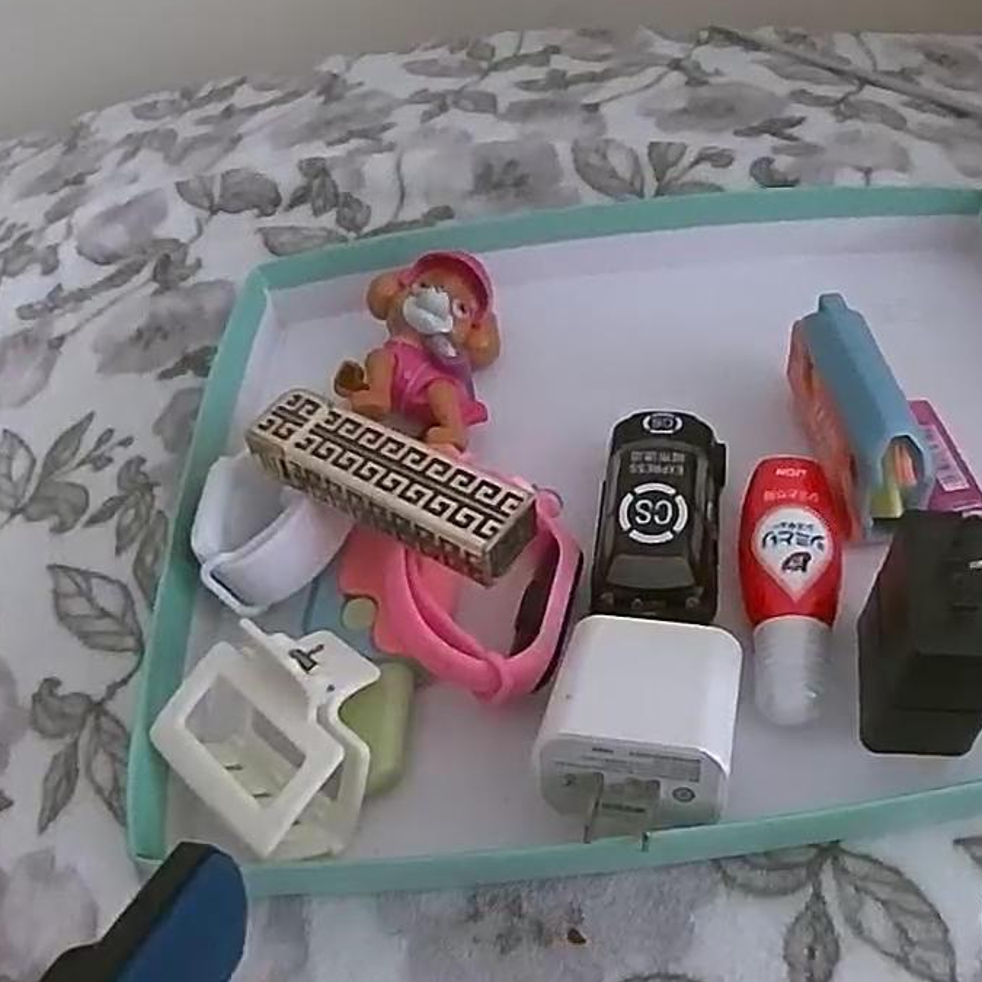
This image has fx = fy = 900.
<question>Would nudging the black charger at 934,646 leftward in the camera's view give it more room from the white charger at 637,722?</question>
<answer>No.</answer>
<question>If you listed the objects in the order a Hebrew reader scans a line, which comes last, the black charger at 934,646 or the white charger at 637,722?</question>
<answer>The white charger.</answer>
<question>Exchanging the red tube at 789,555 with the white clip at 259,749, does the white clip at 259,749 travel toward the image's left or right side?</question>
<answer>Right.</answer>
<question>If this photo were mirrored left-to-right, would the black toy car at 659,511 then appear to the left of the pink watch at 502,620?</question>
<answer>Yes.</answer>
